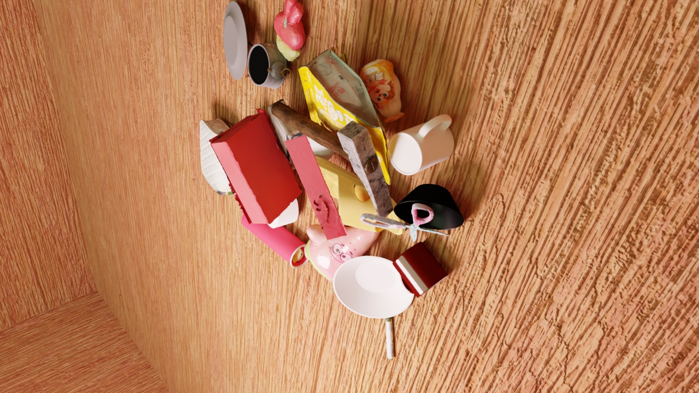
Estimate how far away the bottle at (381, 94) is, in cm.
89.6
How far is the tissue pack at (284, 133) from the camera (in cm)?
112.0
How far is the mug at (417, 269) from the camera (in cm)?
98.4
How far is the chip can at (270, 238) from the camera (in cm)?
133.5
